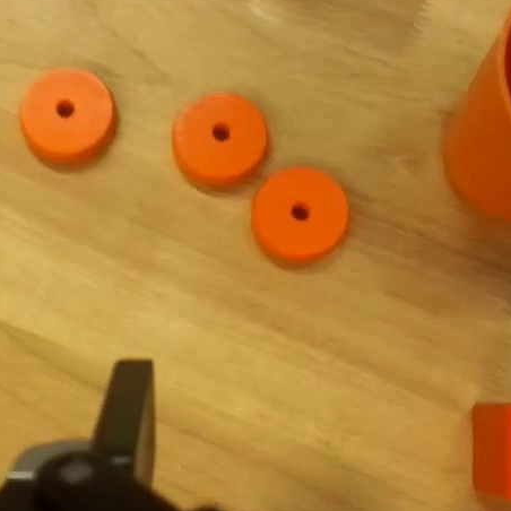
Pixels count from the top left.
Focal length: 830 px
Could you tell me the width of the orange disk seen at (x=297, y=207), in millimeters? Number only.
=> 37
